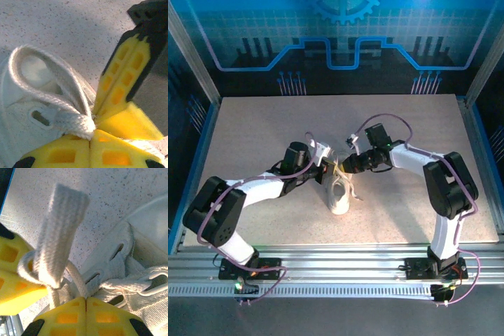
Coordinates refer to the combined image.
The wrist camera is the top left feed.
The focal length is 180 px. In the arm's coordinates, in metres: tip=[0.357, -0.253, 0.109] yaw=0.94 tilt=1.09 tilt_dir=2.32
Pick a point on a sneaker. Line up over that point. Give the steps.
Sneaker: pixel (11, 103)
Going straight down, the gripper lands at: (56, 162)
Offset right in the image: about -0.048 m
Offset up in the image: about 0.034 m
Image right, in the arm's axes = (cos(yaw), sin(yaw)) = (cos(0.94), sin(0.94)) = (0.590, 0.808)
Image up, in the arm's axes = (-sin(yaw), cos(yaw)) = (-0.808, 0.590)
Move = offset right * image right + offset up * image up = -0.048 * (0.590, 0.808) + 0.034 * (-0.808, 0.590) = (-0.056, -0.019) m
Goal = tip + move = (0.357, -0.253) + (-0.056, -0.019) = (0.301, -0.272) m
Length of the move = sqrt((-0.056)^2 + (-0.019)^2) = 0.059 m
Lined up before moving (within 0.02 m)? 0.059 >= 0.02, so no
